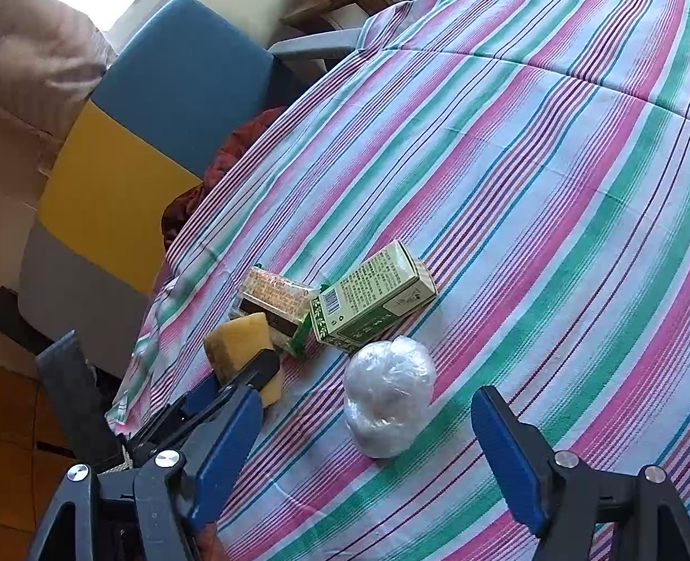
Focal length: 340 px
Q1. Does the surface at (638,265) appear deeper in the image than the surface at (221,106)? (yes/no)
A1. No.

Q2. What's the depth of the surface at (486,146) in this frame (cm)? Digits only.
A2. 21.1

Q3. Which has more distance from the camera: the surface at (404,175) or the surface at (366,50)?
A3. surface at (366,50)

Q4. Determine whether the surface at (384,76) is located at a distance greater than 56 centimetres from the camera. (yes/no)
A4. No.

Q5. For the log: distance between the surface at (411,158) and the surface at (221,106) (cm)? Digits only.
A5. 71.5

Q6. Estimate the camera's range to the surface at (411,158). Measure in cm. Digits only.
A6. 25.4

